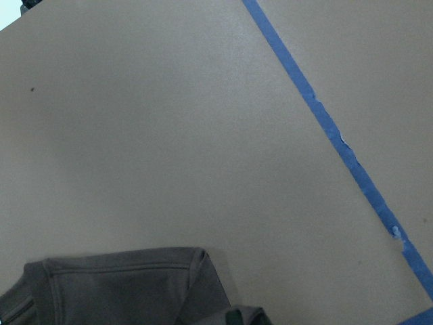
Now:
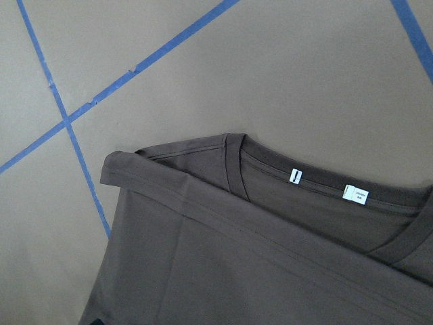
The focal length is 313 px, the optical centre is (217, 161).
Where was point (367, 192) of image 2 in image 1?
out of view
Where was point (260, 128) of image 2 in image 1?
out of view
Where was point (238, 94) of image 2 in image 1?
out of view
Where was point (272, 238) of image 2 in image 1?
out of view
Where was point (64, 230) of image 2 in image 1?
out of view
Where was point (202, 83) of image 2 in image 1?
out of view
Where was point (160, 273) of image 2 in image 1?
out of view
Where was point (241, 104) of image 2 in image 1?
out of view
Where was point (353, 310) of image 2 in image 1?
out of view
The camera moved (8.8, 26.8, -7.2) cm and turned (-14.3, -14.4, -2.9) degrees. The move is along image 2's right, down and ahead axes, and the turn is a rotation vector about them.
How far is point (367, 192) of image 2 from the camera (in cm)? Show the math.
In image 1: out of view, so can't triangulate
Depth by eye: about 27.5 cm
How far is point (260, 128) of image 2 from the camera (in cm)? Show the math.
In image 1: out of view, so can't triangulate
Depth by eye: about 31.1 cm
